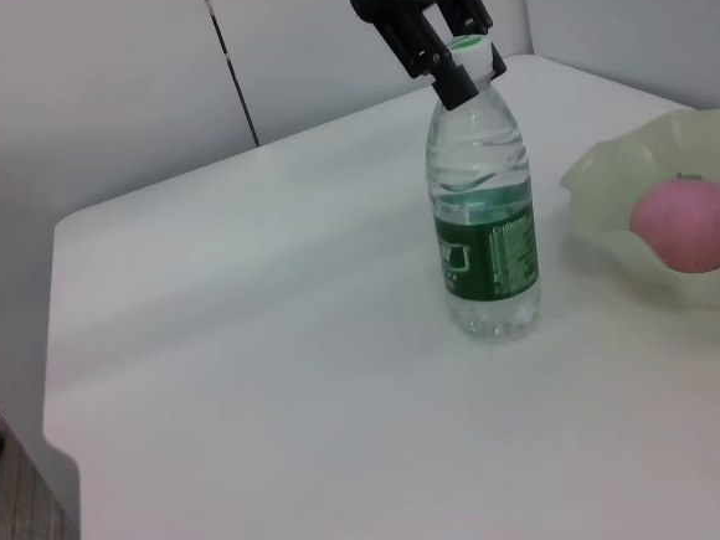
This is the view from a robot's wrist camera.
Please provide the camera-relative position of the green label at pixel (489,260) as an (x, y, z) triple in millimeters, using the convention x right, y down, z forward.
[69, 9, 439]
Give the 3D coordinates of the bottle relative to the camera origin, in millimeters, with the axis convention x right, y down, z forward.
[59, -46, 418]
